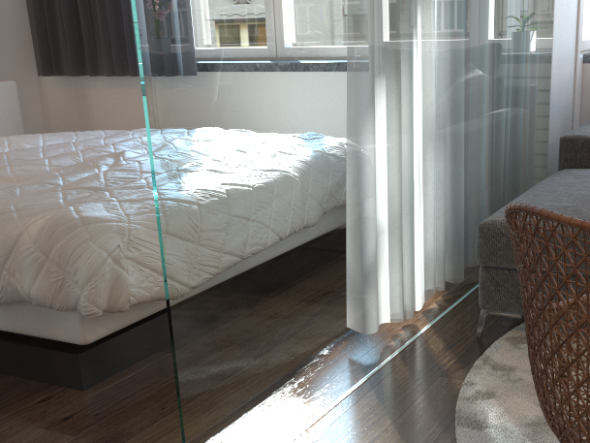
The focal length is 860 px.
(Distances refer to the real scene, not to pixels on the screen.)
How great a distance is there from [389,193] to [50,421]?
1.19 m

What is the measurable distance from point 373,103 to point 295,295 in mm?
638

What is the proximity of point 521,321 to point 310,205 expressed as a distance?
1155 mm

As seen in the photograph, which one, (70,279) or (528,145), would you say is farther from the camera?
(528,145)

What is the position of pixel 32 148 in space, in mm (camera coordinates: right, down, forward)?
(-1060, -286, 3633)

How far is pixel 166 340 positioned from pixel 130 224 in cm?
52

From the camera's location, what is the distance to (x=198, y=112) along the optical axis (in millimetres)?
1793

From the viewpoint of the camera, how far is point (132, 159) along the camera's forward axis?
339 cm

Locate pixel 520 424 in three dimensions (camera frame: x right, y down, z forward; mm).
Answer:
(596, 532, 2189)

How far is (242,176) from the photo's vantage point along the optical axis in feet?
6.37

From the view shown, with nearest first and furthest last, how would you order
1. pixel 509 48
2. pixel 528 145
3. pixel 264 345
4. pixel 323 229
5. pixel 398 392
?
pixel 264 345 < pixel 323 229 < pixel 398 392 < pixel 509 48 < pixel 528 145

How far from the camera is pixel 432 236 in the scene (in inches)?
116

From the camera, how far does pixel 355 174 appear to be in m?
2.41

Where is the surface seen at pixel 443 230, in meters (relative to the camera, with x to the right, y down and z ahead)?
(0.53, 0.03, 3.03)

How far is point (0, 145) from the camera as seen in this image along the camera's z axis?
370 centimetres

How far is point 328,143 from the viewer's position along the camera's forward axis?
7.44 feet

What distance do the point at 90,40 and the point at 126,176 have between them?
2.52 meters

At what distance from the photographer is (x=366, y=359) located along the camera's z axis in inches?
101

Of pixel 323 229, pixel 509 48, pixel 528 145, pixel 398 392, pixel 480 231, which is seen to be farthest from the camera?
pixel 528 145

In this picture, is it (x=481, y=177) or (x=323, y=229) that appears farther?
(x=481, y=177)

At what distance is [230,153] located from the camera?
1.89 metres

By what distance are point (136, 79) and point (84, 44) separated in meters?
0.34

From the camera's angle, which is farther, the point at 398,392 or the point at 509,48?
the point at 509,48
